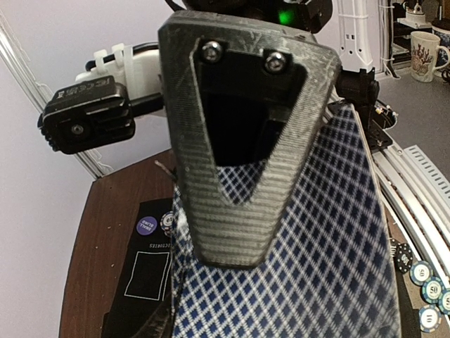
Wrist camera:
Q: how much left or right till im lined up with the purple button
A) left by 0.19 metres
B) right by 0.19 metres
A: A) left by 0.19 metres
Q: Robot, how far forward along the approach axis is the purple button from your fingertips?
A) 0.31 metres
B) 0.17 metres
C) 0.09 metres
A: A) 0.31 metres
